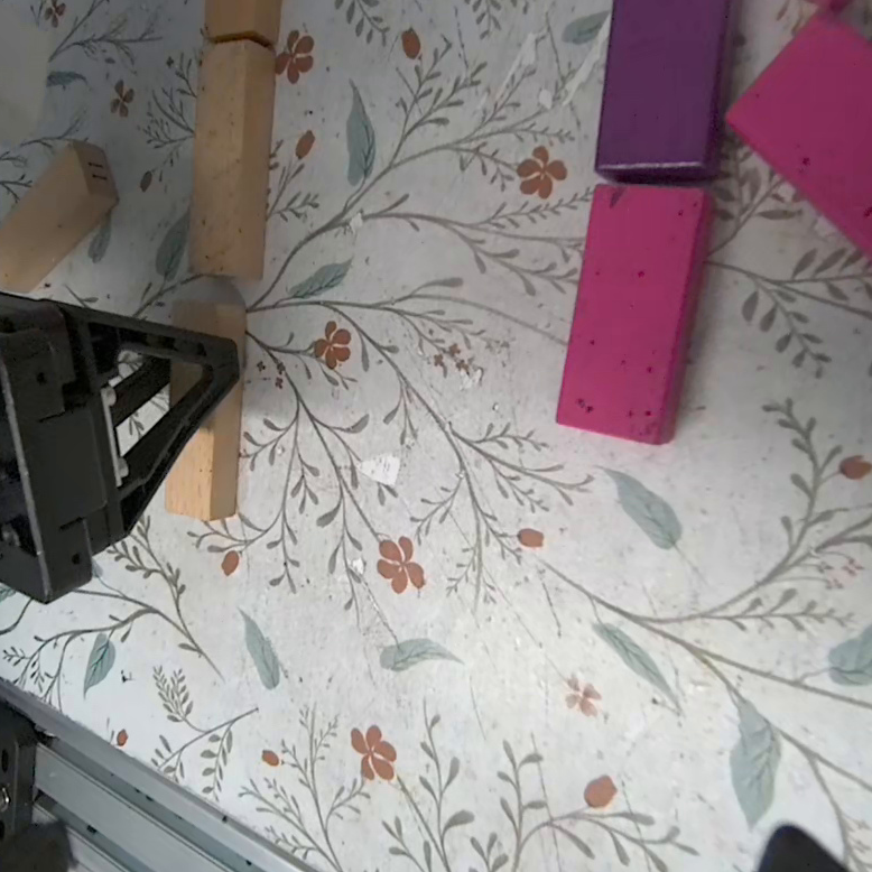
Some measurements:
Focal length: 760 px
Please work out how wide the magenta block at (625, 356) is.
a) 2.9 centimetres b) 0.8 centimetres c) 1.5 centimetres

a)

How far do you reckon the magenta block at (625, 356) is from the purple block at (664, 95)?
a) 6.1 centimetres b) 9.7 centimetres

a)

